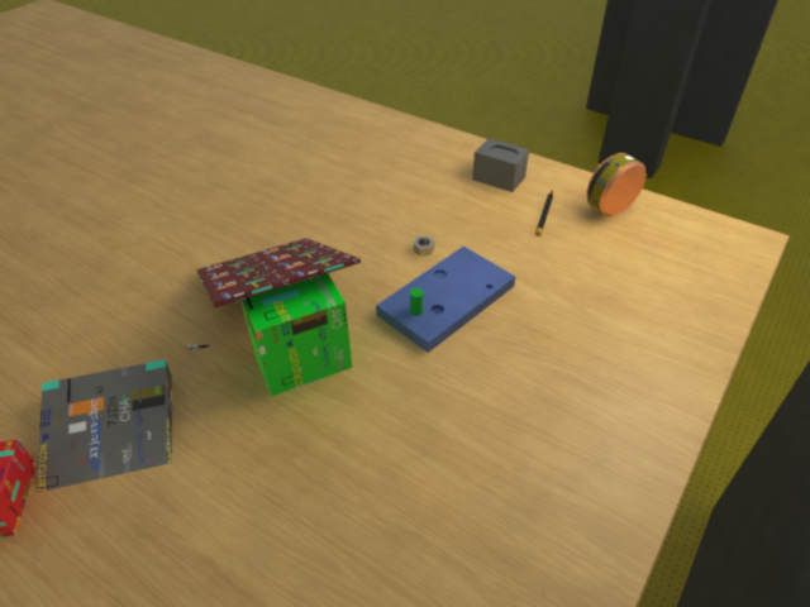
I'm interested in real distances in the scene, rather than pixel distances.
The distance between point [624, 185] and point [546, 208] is 4.4 in.
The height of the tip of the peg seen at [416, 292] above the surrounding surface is 1.2 in.
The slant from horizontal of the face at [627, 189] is 90°.
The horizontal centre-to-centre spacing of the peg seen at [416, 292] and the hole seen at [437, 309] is 1.0 in.
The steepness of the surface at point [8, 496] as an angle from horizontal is 90°.
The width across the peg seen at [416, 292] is 0.6 in.
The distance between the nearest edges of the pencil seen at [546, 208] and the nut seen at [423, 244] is 5.6 in.
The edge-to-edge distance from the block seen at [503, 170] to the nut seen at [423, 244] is 6.8 in.
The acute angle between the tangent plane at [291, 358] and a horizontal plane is 90°.
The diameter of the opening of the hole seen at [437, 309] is 0.6 in.
